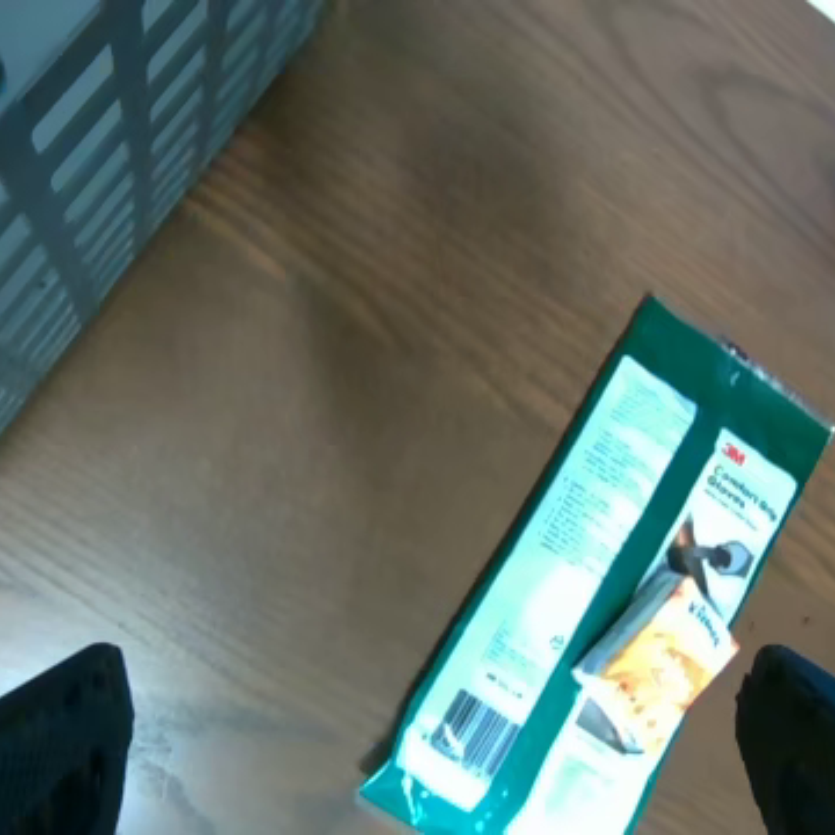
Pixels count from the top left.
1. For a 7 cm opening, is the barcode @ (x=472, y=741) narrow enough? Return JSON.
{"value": true}
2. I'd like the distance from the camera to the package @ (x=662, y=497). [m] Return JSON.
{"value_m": 0.404}
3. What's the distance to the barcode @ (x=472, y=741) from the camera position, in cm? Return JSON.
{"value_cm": 36.0}
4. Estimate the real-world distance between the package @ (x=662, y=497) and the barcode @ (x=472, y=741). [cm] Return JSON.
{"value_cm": 15.9}
